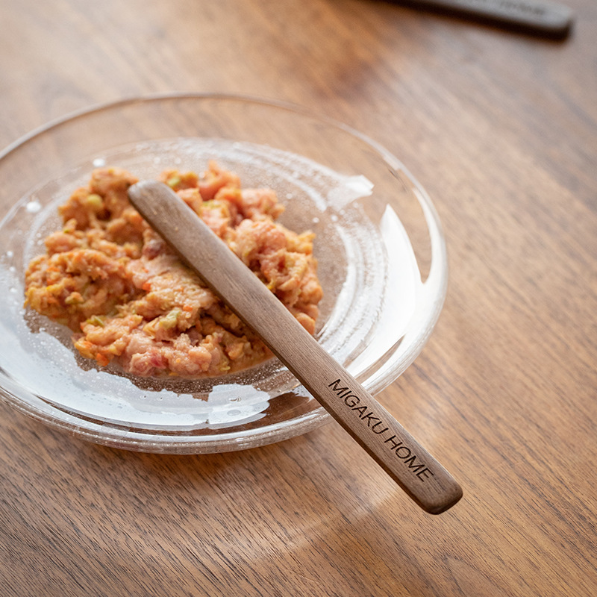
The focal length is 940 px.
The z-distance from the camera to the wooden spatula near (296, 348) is 32 centimetres.
